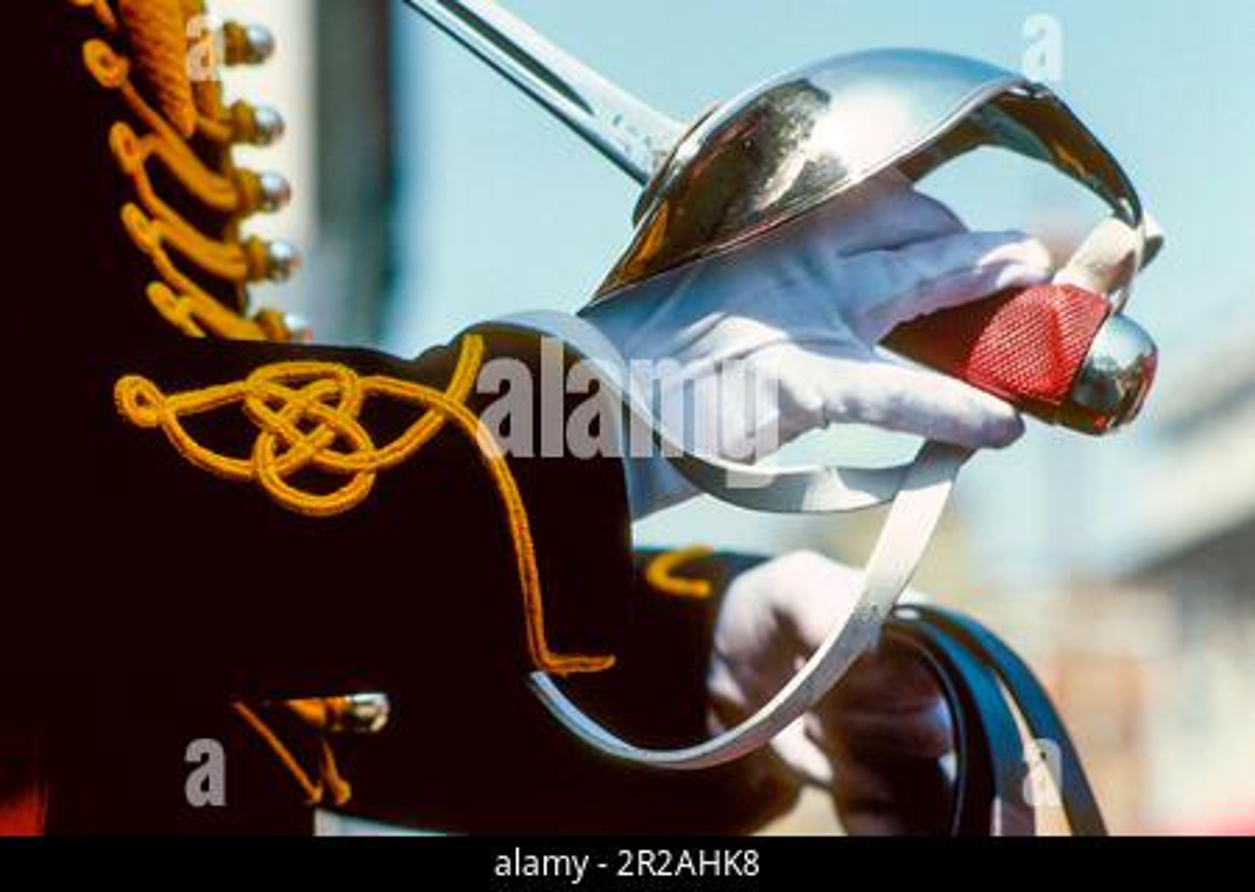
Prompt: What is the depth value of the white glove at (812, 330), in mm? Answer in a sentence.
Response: In this image, the depth of the white glove at (812, 330) is roughly 982 mm.

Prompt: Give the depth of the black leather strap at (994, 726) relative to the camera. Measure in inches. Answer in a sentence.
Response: Relative to the camera, the black leather strap at (994, 726) sits at a depth of 42.8 in.

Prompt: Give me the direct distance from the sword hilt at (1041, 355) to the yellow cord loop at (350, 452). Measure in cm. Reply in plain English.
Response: Straight-line distance, the sword hilt at (1041, 355) to the yellow cord loop at (350, 452): 21.5 cm.

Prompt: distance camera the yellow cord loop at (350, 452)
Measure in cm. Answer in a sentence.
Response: Seen from the camera, the yellow cord loop at (350, 452) lies at a depth of 95.2 cm.

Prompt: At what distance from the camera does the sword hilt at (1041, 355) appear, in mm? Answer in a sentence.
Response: The camera sees the sword hilt at (1041, 355) at a depth of 970 mm.

